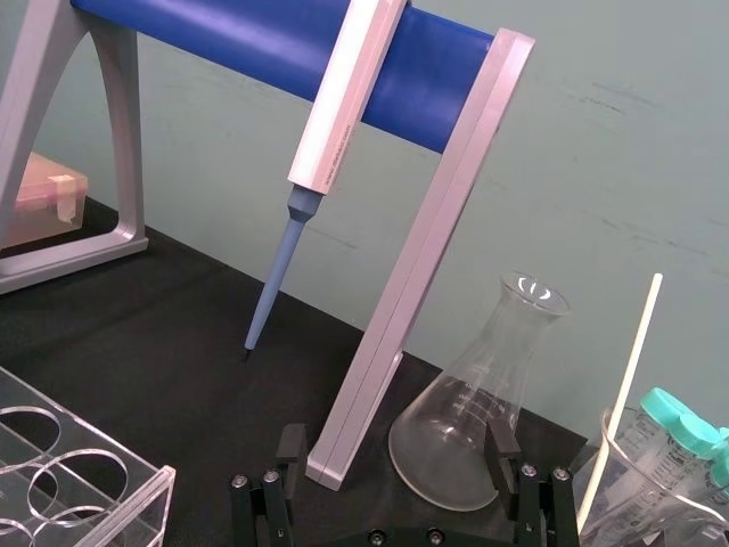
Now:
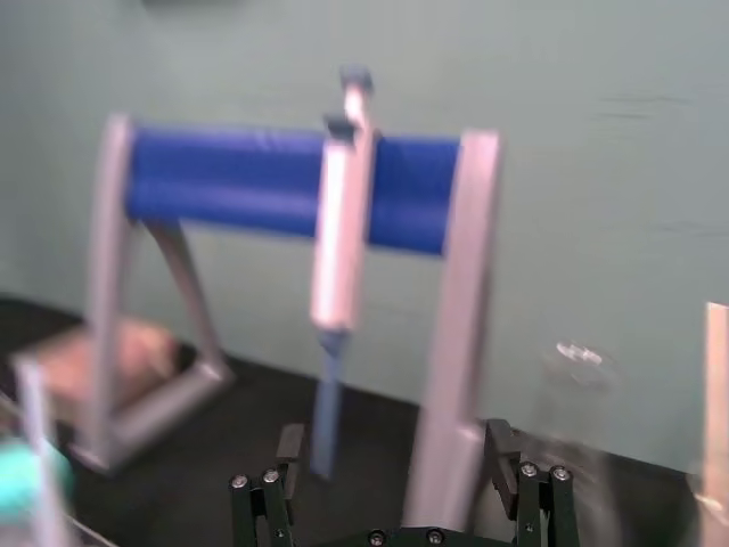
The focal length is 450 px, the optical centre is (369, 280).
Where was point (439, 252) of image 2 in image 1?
[440, 147]
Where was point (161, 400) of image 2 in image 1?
[62, 247]
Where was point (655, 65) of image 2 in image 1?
[644, 64]
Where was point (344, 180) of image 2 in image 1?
[367, 32]
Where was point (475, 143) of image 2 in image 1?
[509, 43]
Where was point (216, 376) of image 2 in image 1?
[130, 236]
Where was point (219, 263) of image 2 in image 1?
[148, 136]
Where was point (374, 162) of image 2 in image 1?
[396, 31]
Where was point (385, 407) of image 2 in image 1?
[309, 315]
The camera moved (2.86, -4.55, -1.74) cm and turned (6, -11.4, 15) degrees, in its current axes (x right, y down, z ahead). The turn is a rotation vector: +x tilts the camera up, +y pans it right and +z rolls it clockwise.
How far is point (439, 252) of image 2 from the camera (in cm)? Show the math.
Same point in image 1: (440, 147)
Lens distortion: small
Without the rotation = (440, 147) rotated by (-6, 11.4, -15) degrees = (499, 166)
Parallax in y = 166 - 252 = -86 px
Pixels from centre = 166 - 280 = -114 px
Depth = (focal length * move down - pixels from centre * move ahead) / parallax = (450 * (-4.55) - (-114) * (-1.74)) / (-86) = (-2047.5 - 198.36) / (-86) = -2245.86 / (-86) = 26.1 cm
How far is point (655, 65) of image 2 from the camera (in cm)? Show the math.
Same point in image 1: (644, 64)
Lens distortion: small
Without the rotation = (644, 64) rotated by (-6, 11.4, -15) degrees = (694, 14)
Parallax in y = 14 - 65 = -51 px
Pixels from centre = 14 - 280 = -266 px
Depth = (focal length * move down - pixels from centre * move ahead) / parallax = (450 * (-4.55) - (-266) * (-1.74)) / (-51) = (-2047.5 - 462.84) / (-51) = -2510.34 / (-51) = 49.2 cm
